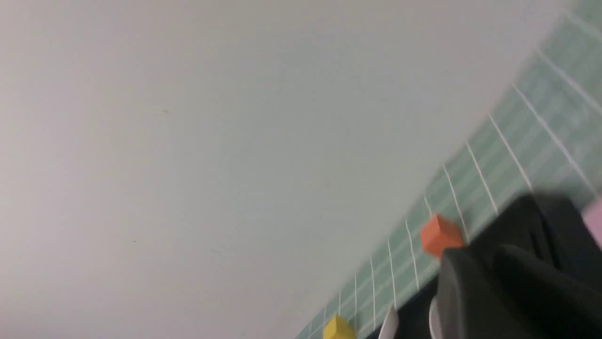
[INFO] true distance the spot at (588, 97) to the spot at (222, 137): 17.0 in
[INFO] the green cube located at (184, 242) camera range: Can't see any green cube
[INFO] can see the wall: Yes
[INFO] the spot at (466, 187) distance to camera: 20.6 in
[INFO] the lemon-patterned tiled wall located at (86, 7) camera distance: Not in this picture
